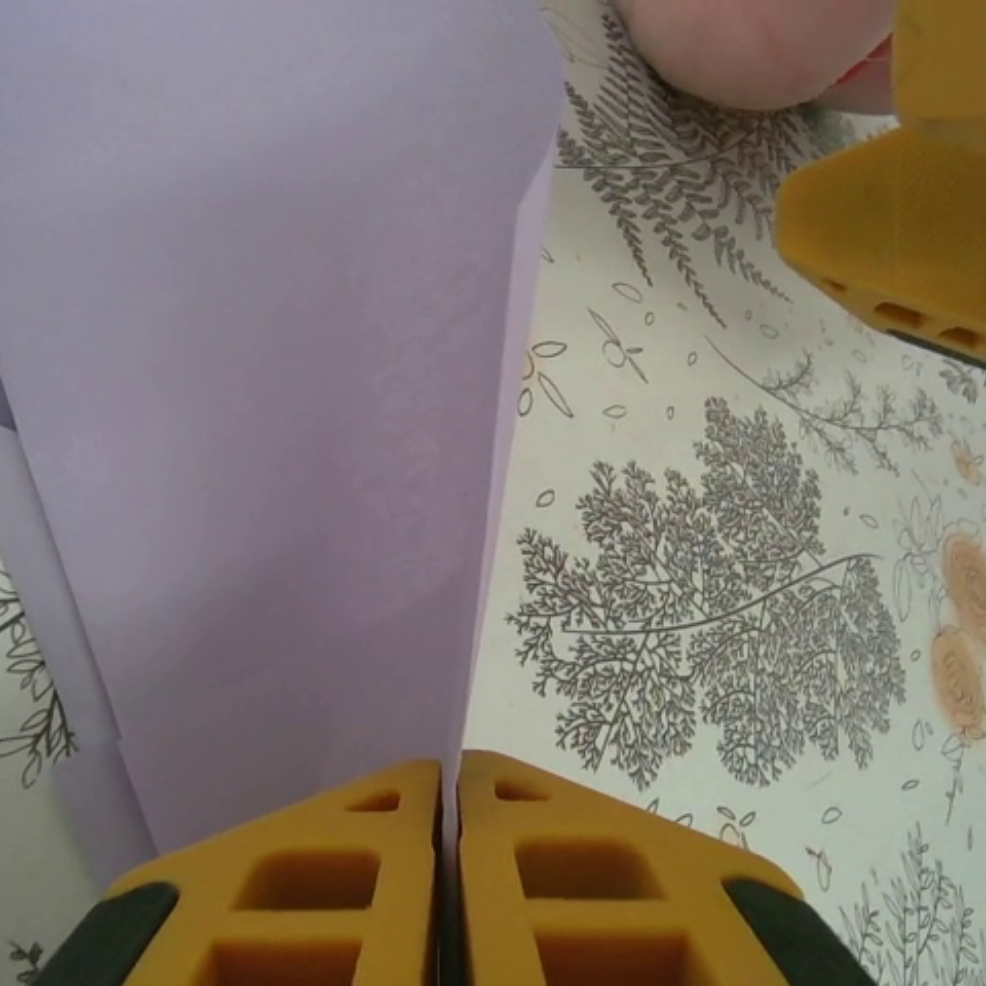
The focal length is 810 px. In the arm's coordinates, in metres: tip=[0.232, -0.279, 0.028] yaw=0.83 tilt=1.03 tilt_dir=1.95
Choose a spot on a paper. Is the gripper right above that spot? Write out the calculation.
Paper: pixel (241, 226)
Spot straight below the gripper: (355, 805)
Error right in the image ≈ -0.029 m
Error up in the image ≈ 0.076 m
Image right, in the arm's axes = (cos(yaw), sin(yaw)) = (cos(0.83), sin(0.83)) = (0.675, 0.738)
Image up, in the arm's axes = (-sin(yaw), cos(yaw)) = (-0.738, 0.675)
Move = error right · image right + error up · image up = -0.029 · (0.675, 0.738) + 0.076 · (-0.738, 0.675) = (-0.076, 0.030) m
Target = tip + move = (0.232, -0.279) + (-0.076, 0.030) = (0.156, -0.249) m
Distance to move = √((-0.076)² + 0.030²) = 0.082 m
Lined up (within 0.02 m)? 0.082 ≥ 0.02, so no
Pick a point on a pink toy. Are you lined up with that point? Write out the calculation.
Pink toy: pixel (738, 52)
Spot straight below the gripper: (355, 805)
Error right in the image ≈ 0.087 m
Error up in the image ≈ 0.182 m
Image right, in the arm's axes = (cos(yaw), sin(yaw)) = (cos(0.83), sin(0.83)) = (0.675, 0.738)
Image up, in the arm's axes = (-sin(yaw), cos(yaw)) = (-0.738, 0.675)
Move = error right · image right + error up · image up = 0.087 · (0.675, 0.738) + 0.182 · (-0.738, 0.675) = (-0.076, 0.187) m
Target = tip + move = (0.232, -0.279) + (-0.076, 0.187) = (0.156, -0.092) m
Distance to move = √((-0.076)² + 0.187²) = 0.202 m
Lined up (within 0.02 m)? 0.202 ≥ 0.02, so no
